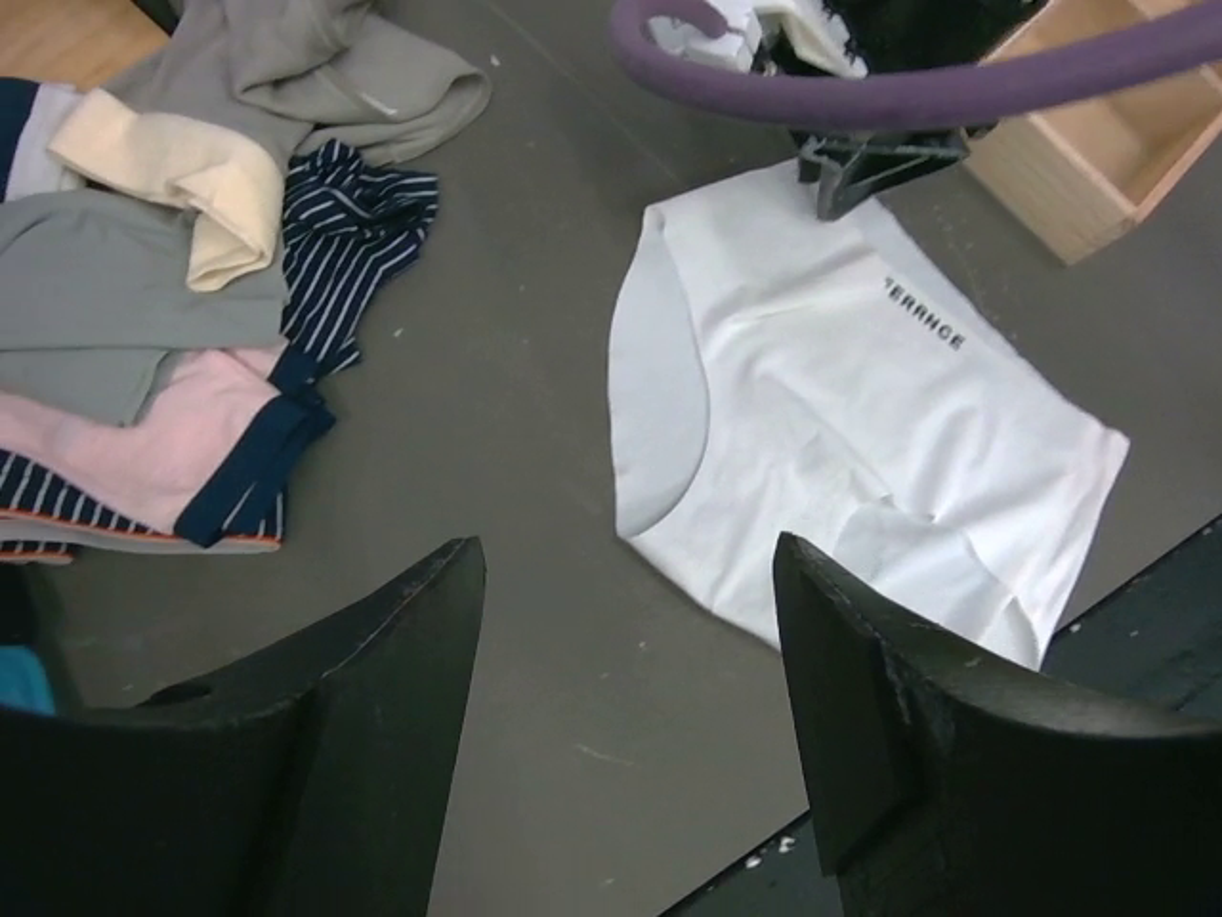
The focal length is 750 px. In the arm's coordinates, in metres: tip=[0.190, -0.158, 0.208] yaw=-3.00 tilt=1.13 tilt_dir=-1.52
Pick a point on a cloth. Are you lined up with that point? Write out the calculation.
Cloth: at (808, 386)
Spot straight below the gripper: (556, 609)
Error right in the image ≈ 0.126 m
Error up in the image ≈ 0.111 m
Image right, in the arm's axes = (cos(yaw), sin(yaw)) = (cos(-3.00), sin(-3.00)) = (-0.990, -0.141)
Image up, in the arm's axes = (-sin(yaw), cos(yaw)) = (0.141, -0.990)
Move = error right × image right + error up × image up = 0.126 × (-0.990, -0.141) + 0.111 × (0.141, -0.990) = (-0.109, -0.128) m
Goal = tip + move = (0.190, -0.158) + (-0.109, -0.128) = (0.081, -0.286) m
Length of the move = √((-0.109)² + (-0.128)²) = 0.168 m
Lined up (within 0.02 m)? 0.168 ≥ 0.02, so no
